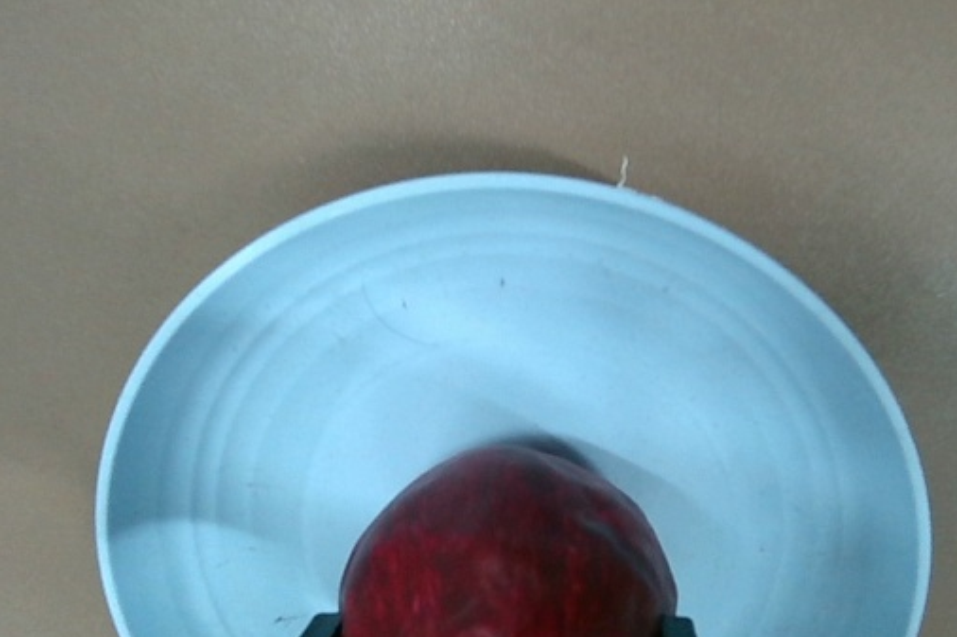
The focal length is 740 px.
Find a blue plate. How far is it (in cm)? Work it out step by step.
Position in the image: (430, 318)
Edge pixels: (107, 437), (920, 470)
Size in pixels = √((920 − 107)² + (470 − 437)²) = 814 px
Real size ≈ 18.3 cm
Depth = focal length × real size ÷ size in pixels = 740 × 18.3 ÷ 814 = 16.6 cm
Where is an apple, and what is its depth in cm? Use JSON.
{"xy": [509, 586], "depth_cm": 12.7}
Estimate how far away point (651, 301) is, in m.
0.169
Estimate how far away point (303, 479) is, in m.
0.192
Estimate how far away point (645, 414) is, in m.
0.182
